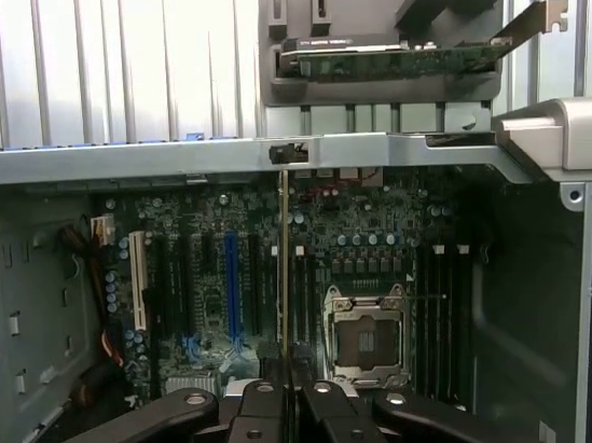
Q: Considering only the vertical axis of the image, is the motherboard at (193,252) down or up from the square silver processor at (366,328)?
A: up
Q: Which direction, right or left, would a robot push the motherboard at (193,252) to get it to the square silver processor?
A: right
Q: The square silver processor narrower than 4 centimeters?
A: no
